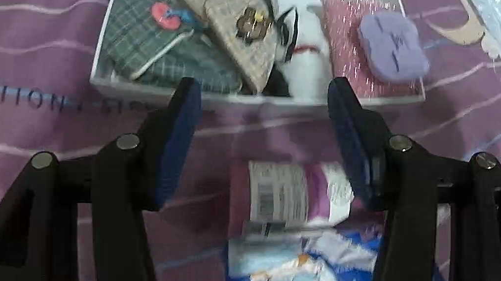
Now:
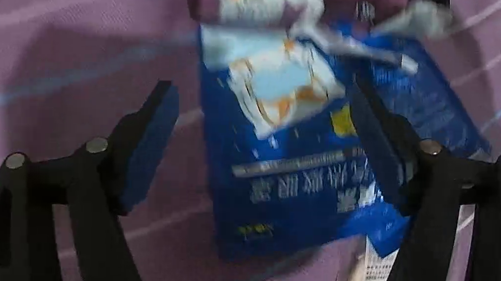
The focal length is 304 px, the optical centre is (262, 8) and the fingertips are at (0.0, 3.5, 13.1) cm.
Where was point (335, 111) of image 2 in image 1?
out of view
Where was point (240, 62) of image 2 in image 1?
[259, 273]
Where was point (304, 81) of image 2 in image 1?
out of view
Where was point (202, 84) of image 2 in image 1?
out of view
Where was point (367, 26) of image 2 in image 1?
[375, 233]
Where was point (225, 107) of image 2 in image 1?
out of view
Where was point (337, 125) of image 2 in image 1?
out of view
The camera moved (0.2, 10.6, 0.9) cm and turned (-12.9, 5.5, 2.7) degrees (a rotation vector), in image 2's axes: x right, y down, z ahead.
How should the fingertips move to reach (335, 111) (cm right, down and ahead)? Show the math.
Same point in image 1: out of view, so can't triangulate
Depth by eye ≈ 15.2 cm
Right of the camera ≈ 3.9 cm
Down from the camera ≈ 5.5 cm
From the fingertips = (right, down, depth) − fingertips = (3.9, 5.5, 15.2) − (0.0, 3.5, 13.1) = (3.9, 2.0, 2.1) cm
Is that point where the fingertips would close? no
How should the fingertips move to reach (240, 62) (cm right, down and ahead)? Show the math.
Same point in image 1: (259, 273)
Lens distortion: too large to triangulate
Depth by eye ≈ 16.4 cm
Right of the camera = (x − centre x) × depth / focal length = (240 − 262) × 16.4 / 304 = -1.2 cm
Down from the camera = (y − centre y) × depth / focal length = (62 − 8) × 16.4 / 304 = 2.9 cm
From the fingertips = (right, down, depth) − fingertips = (-1.2, 2.9, 16.4) − (0.0, 3.5, 13.1) = (-1.2, -0.6, 3.3) cm
Is that point where the fingertips would close? no
